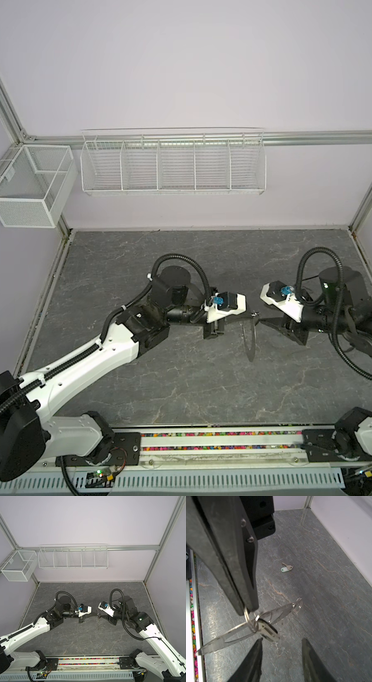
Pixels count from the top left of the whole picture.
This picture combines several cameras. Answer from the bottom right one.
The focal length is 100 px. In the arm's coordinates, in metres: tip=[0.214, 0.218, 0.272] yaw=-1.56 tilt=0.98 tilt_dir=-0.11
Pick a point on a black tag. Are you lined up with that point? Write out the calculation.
Black tag: pixel (268, 630)
Where the gripper would land if lowered vertically: (266, 646)
Error right in the picture ~ -0.013 m
Error up in the picture ~ 0.010 m
Picture right, in the arm's axes = (cos(yaw), sin(yaw)) = (cos(-1.56), sin(-1.56)) = (0.011, -1.000)
Picture up, in the arm's axes = (-sin(yaw), cos(yaw)) = (1.000, 0.011)
Move = error right * picture right + error up * picture up = -0.013 * (0.011, -1.000) + 0.010 * (1.000, 0.011) = (0.010, 0.013) m
Target = tip + move = (0.214, 0.218) + (0.010, 0.013) = (0.224, 0.231) m
Distance to move = sqrt(0.010**2 + 0.013**2) = 0.016 m
Lined up (within 0.02 m)? 0.016 < 0.02, so yes
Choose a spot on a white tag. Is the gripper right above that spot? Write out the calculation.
White tag: pixel (286, 569)
Where the gripper would land if lowered vertically: (266, 646)
Error right in the picture ~ 0.071 m
Error up in the picture ~ 0.282 m
Picture right, in the arm's axes = (cos(yaw), sin(yaw)) = (cos(-1.56), sin(-1.56)) = (0.011, -1.000)
Picture up, in the arm's axes = (-sin(yaw), cos(yaw)) = (1.000, 0.011)
Move = error right * picture right + error up * picture up = 0.071 * (0.011, -1.000) + 0.282 * (1.000, 0.011) = (0.283, -0.068) m
Target = tip + move = (0.214, 0.218) + (0.283, -0.068) = (0.497, 0.150) m
Distance to move = sqrt(0.283**2 + (-0.068)**2) = 0.291 m
Lined up (within 0.02 m)? 0.291 >= 0.02, so no
